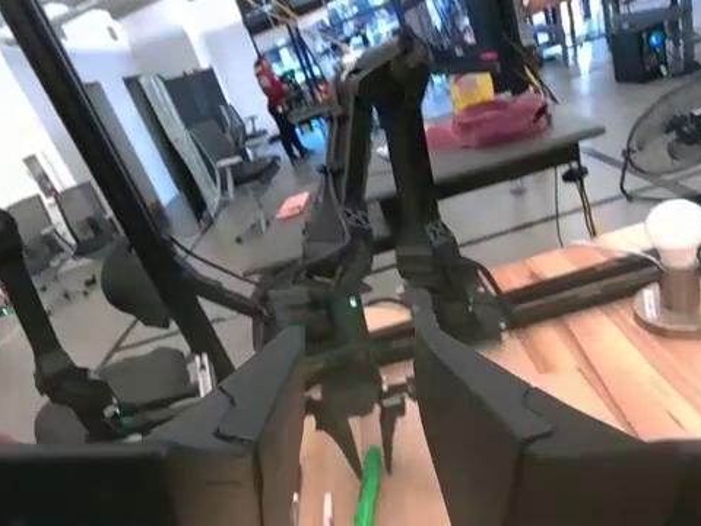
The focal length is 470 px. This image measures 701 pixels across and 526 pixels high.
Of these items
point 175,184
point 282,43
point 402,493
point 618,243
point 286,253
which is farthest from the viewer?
point 175,184

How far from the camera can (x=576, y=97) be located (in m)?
4.686

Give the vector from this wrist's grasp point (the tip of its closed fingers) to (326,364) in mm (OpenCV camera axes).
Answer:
(-29, 88, 390)

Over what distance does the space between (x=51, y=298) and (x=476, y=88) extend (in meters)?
4.544

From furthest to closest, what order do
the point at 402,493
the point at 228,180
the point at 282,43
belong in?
1. the point at 282,43
2. the point at 228,180
3. the point at 402,493

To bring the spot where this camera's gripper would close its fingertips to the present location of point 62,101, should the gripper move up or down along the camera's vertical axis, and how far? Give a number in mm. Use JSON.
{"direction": "up", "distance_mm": 210}

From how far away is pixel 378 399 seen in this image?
1.576 feet

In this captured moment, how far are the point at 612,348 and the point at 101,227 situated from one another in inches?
196.42

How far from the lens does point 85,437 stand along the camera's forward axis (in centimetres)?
75.2

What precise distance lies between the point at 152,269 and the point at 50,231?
462.9cm

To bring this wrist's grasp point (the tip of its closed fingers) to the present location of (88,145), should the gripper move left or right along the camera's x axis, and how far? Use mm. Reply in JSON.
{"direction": "left", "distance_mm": 324}

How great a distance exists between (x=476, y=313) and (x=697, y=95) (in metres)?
2.446

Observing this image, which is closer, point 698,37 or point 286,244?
point 286,244

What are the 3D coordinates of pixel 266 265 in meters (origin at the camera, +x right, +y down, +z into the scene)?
(-0.188, 0.005, 1.044)

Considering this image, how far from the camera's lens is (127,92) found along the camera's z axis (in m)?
4.908

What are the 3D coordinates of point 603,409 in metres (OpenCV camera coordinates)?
(0.269, 0.156, 0.519)

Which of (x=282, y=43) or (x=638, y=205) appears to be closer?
(x=638, y=205)

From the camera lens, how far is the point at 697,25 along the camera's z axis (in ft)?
14.124

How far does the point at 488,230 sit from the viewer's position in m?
2.894

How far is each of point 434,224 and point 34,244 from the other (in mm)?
4836

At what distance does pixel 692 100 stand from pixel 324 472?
271.3cm

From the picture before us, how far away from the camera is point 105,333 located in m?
3.352

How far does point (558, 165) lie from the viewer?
0.927 meters

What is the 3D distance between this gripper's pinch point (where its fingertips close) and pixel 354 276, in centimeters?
39.2

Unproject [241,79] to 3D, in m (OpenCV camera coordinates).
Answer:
(-1.176, -1.971, 5.019)

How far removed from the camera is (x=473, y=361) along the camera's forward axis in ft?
0.284
